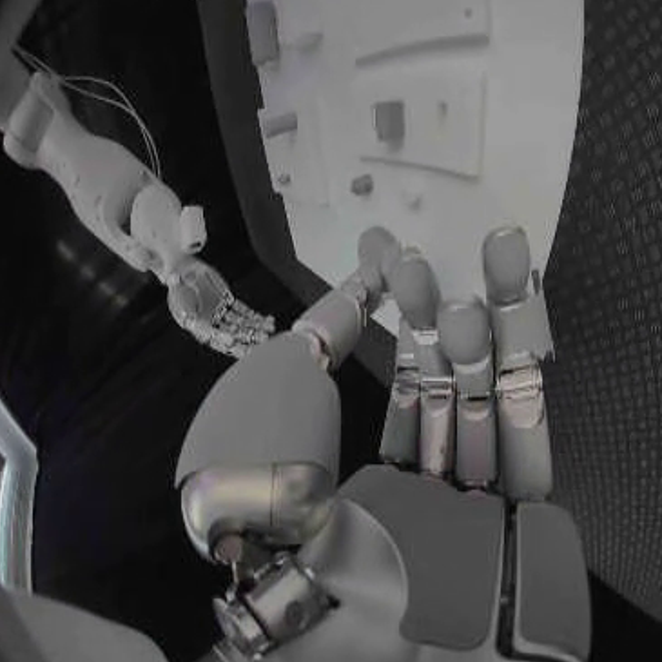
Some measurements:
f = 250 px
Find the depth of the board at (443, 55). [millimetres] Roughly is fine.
100

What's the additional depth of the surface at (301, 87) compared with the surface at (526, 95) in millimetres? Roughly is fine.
141

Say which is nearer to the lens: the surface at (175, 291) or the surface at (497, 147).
surface at (497, 147)

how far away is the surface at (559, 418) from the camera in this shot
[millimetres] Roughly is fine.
135

